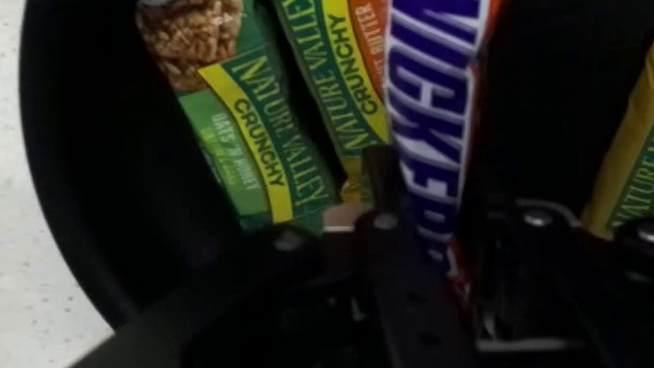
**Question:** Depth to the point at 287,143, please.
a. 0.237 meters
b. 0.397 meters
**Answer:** a. 0.237 meters

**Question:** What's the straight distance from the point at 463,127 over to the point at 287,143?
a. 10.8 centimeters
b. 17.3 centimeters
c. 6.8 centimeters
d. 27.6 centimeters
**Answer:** a. 10.8 centimeters

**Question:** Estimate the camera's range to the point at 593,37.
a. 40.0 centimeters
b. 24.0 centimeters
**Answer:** b. 24.0 centimeters

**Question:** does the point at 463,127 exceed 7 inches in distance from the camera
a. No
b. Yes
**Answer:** a. No

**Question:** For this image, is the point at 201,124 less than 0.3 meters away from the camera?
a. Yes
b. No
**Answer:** a. Yes

